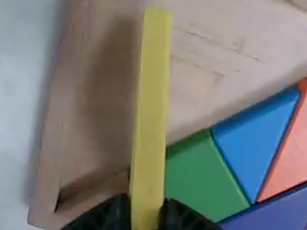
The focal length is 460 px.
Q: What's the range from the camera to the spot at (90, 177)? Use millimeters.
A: Approx. 183 millimeters.
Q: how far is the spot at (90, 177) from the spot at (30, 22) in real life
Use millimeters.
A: Approx. 63 millimeters.
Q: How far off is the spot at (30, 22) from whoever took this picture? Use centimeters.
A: Approx. 16.3 centimeters.
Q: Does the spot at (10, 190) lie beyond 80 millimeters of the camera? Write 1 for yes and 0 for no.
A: 1
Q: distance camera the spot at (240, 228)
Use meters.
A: Approx. 0.179 meters.
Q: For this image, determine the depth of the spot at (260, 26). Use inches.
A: Approx. 6.2 inches.
